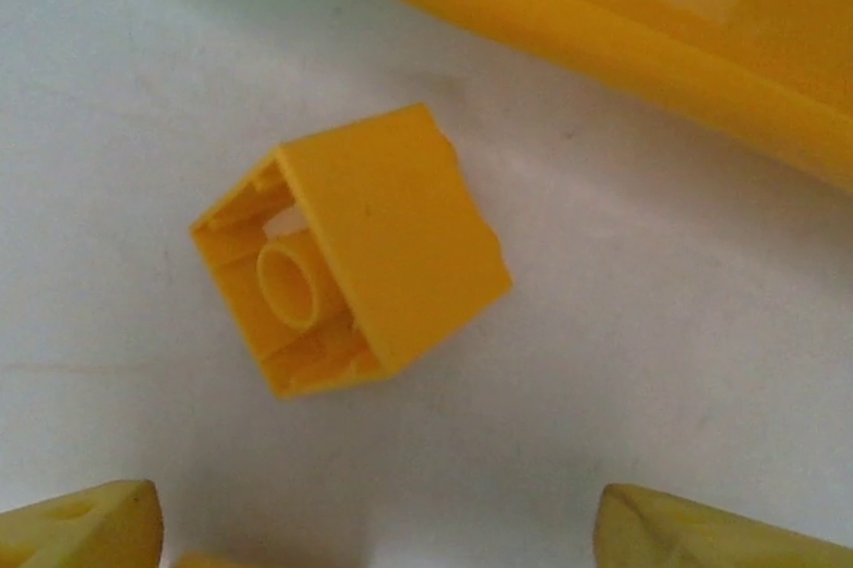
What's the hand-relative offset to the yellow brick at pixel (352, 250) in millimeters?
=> 4 mm left, then 44 mm up, then 0 mm forward
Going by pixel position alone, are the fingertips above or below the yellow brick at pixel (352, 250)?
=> below
